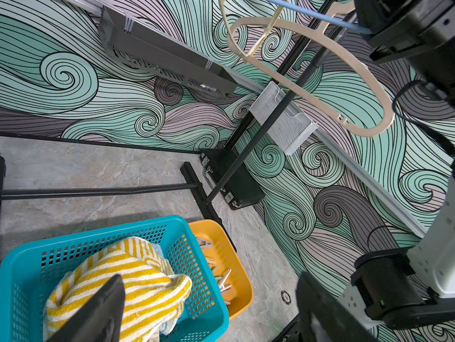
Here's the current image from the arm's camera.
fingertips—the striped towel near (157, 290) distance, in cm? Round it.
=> 31
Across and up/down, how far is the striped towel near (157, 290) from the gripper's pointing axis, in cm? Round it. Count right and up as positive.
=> -9, -25
